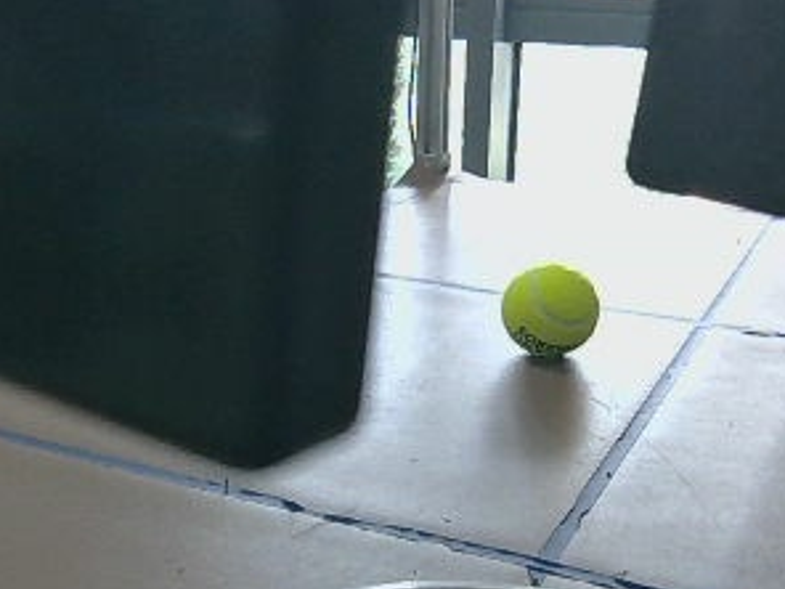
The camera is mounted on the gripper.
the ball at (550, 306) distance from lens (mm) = 834
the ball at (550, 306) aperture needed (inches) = 2.5
